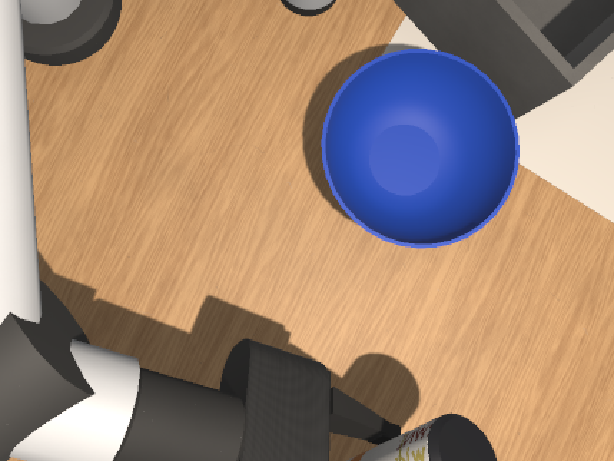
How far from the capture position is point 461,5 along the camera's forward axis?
0.476 meters

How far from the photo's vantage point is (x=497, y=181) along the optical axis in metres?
0.511

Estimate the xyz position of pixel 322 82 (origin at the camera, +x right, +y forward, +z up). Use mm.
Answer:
(13, 549, 124)

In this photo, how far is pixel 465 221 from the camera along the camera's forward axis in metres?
0.512

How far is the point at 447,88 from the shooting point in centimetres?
52.6

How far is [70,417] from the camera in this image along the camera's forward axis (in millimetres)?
308

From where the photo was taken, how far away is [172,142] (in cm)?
53.7

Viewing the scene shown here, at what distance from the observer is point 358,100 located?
522 millimetres

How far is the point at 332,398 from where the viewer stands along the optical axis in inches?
16.19

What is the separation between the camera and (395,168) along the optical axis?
545 mm

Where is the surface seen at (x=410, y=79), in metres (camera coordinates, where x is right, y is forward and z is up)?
(0.082, 0.525, 0.120)
